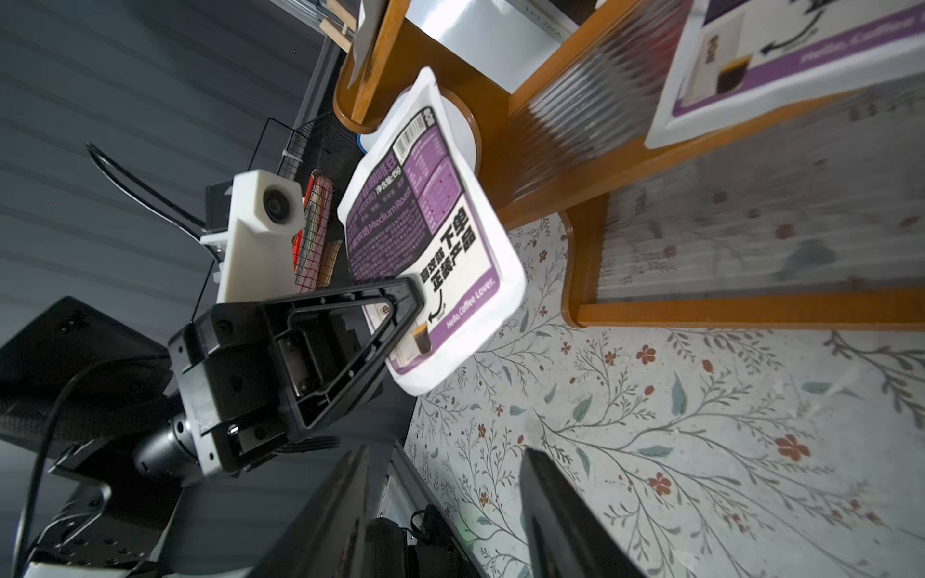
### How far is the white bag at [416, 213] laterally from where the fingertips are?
left: 1.6 cm

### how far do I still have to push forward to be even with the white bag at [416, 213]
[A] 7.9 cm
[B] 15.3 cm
A

